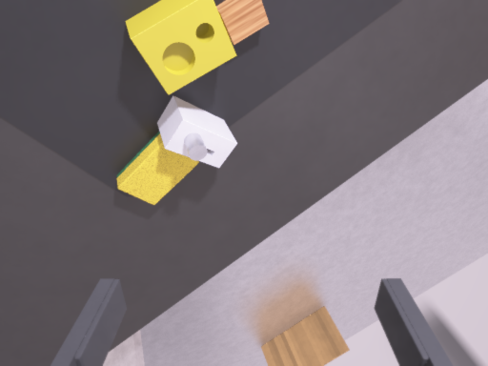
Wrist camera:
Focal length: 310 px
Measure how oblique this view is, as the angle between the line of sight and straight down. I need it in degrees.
about 47 degrees
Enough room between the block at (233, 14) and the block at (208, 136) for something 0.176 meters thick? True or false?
false
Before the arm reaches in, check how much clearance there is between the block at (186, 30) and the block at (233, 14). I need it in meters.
about 0.007 meters
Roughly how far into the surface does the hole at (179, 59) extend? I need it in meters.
about 0.011 meters
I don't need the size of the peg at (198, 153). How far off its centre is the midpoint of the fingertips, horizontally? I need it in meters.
about 0.142 meters
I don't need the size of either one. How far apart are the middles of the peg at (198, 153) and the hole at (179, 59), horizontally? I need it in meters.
about 0.101 meters
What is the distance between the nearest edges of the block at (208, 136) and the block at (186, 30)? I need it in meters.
about 0.033 meters
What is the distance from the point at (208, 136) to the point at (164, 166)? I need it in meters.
about 0.090 meters
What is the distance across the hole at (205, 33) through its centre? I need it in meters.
about 0.019 meters
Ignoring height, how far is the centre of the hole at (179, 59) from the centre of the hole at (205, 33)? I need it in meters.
about 0.038 meters
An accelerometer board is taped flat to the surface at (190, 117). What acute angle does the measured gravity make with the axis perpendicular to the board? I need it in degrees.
about 89 degrees
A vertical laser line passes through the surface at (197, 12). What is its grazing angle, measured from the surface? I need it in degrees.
about 90 degrees
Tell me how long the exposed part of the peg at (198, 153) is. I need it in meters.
about 0.027 meters
